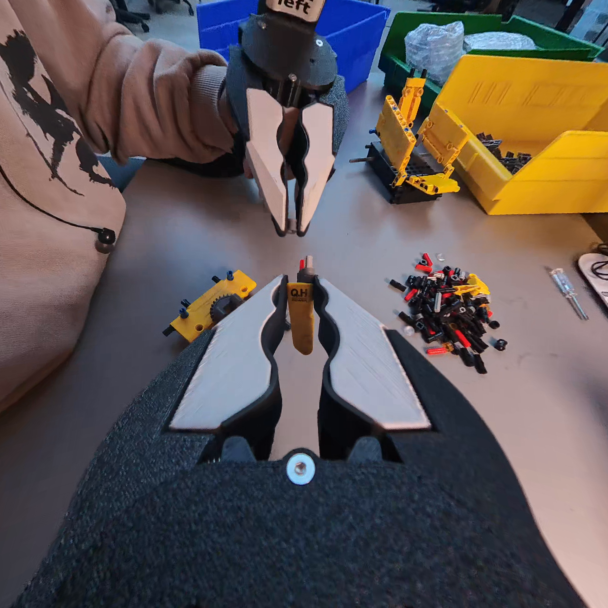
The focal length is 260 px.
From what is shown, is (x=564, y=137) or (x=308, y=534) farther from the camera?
(x=564, y=137)

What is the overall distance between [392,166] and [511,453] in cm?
31.6

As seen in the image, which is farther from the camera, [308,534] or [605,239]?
[605,239]

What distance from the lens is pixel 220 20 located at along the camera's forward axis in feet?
1.34

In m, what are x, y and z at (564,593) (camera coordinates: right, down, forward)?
(0.041, 0.046, 0.041)

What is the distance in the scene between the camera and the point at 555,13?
12.226 ft

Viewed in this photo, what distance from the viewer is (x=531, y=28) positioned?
1.627 feet

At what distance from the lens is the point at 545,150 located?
0.24 metres

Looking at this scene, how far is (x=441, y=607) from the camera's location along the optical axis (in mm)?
37

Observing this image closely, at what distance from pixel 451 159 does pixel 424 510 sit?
1.200ft

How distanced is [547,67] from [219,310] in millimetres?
553

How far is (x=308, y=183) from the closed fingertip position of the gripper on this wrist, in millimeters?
77

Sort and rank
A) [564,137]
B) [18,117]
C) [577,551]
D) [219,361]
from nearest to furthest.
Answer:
[219,361], [577,551], [18,117], [564,137]

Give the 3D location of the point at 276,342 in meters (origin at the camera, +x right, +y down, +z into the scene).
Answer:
(-0.011, 0.016, 0.107)

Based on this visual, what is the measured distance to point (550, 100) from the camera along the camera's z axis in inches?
15.37

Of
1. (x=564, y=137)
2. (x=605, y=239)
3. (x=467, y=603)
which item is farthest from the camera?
(x=605, y=239)

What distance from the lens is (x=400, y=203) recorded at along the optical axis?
321mm

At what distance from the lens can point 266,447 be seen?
16.8cm

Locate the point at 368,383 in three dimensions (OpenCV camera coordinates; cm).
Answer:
(1.9, 2.3, 7.4)

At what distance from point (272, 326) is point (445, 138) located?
1.130 ft

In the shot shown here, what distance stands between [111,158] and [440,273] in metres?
0.41

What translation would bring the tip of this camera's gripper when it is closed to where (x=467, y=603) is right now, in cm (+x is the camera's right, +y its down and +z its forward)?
(2.4, 5.8, -11.6)

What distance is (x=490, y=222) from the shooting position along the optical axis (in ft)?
1.04

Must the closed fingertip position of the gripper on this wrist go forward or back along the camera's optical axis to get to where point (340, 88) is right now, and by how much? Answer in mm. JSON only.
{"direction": "forward", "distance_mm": 48}

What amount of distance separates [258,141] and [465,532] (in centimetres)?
20.8

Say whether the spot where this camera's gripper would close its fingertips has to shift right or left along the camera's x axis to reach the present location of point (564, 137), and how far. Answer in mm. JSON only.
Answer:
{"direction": "right", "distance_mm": 238}
